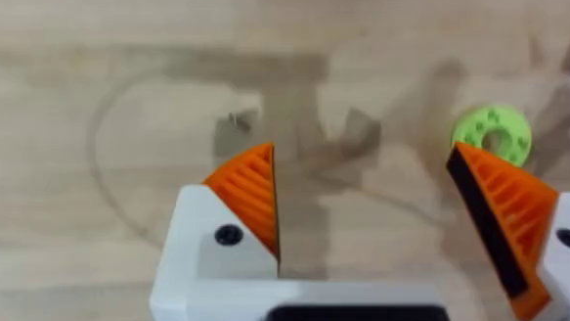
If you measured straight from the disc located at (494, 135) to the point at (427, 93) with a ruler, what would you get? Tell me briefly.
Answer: Around 8.9 cm.
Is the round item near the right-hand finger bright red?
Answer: No, it's light green.
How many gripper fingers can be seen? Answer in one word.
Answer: Two
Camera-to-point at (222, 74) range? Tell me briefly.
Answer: 38.5 cm from the camera.
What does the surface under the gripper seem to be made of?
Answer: It seems to be made of light-coloured wood or a wood-look material.
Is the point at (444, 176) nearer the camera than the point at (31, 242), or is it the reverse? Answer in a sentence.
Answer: The nearer one is the point at (31, 242).
